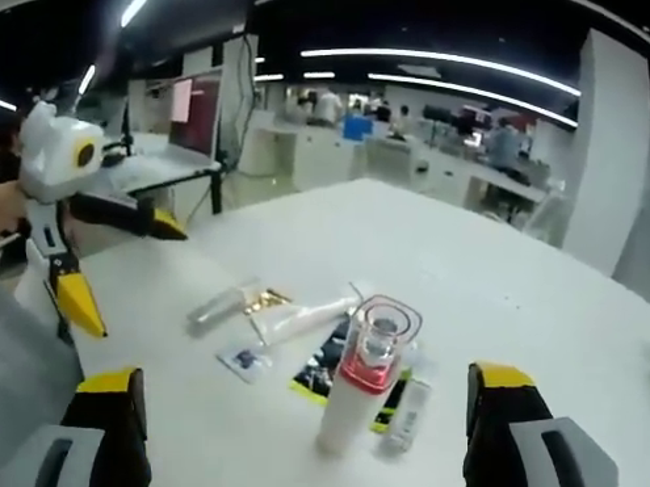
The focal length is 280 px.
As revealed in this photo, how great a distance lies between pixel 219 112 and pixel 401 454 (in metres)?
0.695

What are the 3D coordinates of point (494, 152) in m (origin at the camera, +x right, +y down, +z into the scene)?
(2.483, -1.314, 3.377)

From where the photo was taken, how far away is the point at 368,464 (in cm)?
20.2

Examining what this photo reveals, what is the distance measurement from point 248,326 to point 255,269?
5.64 inches

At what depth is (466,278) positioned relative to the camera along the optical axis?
0.530 meters

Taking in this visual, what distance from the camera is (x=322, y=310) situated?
1.237 ft

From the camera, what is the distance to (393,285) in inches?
19.11

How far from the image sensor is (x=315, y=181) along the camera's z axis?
296.5cm

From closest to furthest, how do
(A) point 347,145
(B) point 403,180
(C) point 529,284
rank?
(C) point 529,284 < (B) point 403,180 < (A) point 347,145

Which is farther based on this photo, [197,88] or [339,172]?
[339,172]

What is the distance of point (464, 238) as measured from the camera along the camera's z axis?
2.394 feet

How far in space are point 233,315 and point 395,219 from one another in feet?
1.852

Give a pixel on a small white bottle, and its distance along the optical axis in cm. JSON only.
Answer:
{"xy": [403, 415], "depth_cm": 22.8}

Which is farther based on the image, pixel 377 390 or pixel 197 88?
pixel 197 88

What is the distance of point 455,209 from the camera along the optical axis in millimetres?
975

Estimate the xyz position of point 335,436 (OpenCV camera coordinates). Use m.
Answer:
(0.012, 0.165, 0.198)

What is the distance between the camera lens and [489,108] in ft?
12.516

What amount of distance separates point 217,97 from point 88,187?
0.455m
